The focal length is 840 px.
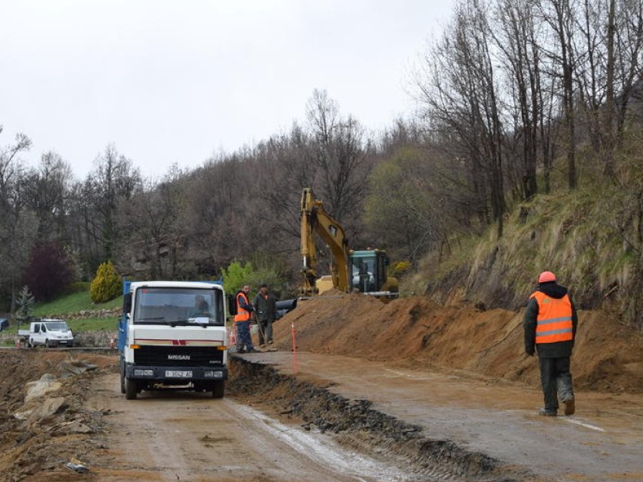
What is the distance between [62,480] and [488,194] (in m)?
21.6

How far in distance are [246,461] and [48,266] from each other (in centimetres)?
7237

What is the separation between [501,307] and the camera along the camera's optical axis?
21.8 m

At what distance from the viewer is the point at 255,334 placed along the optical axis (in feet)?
123

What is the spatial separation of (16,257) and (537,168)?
206 feet

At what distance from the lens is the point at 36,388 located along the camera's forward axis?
88.7 ft

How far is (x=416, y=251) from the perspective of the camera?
160 feet

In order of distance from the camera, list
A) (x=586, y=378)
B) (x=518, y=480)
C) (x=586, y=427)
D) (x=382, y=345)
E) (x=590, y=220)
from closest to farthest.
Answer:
(x=518, y=480)
(x=586, y=427)
(x=586, y=378)
(x=590, y=220)
(x=382, y=345)

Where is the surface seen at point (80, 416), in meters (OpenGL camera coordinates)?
(-4.17, -3.05, -14.46)

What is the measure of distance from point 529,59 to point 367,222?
32070 millimetres

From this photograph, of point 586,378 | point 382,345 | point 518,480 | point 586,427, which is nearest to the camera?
point 518,480

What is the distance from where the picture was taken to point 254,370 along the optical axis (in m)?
22.5

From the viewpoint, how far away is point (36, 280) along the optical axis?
255 ft

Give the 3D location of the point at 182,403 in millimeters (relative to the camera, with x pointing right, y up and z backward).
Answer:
(-2913, -3415, -17600)

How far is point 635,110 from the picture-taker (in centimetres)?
1911

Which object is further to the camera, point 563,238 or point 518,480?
point 563,238

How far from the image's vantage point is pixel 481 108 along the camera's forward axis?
26687 mm

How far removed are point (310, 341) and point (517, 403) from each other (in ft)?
52.7

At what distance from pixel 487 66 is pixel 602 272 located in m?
10.4

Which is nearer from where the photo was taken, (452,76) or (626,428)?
(626,428)

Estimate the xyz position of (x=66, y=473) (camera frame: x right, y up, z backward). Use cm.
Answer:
(-278, -253, -908)

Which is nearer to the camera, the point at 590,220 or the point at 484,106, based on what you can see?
the point at 590,220

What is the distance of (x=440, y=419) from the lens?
12.2 meters
